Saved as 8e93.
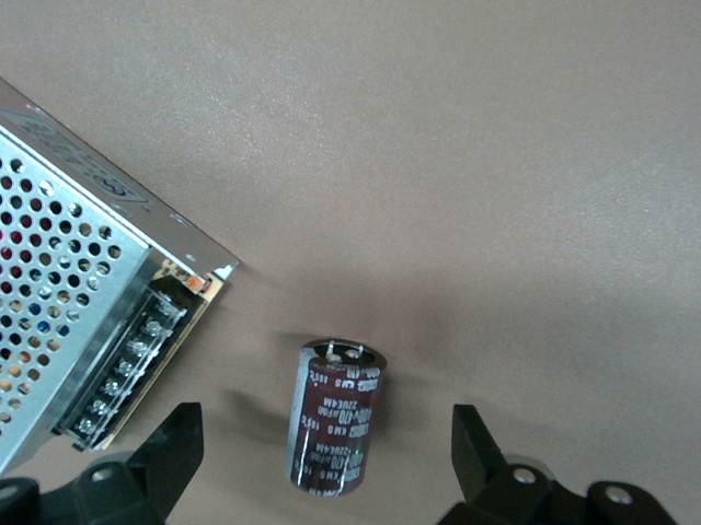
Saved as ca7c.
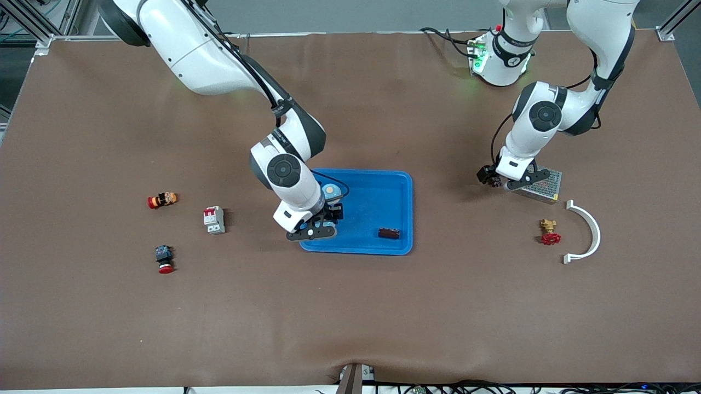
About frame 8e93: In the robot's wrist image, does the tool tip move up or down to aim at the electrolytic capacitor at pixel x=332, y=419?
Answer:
Up.
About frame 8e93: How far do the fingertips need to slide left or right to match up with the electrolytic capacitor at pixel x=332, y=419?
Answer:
Right 0.003 m.
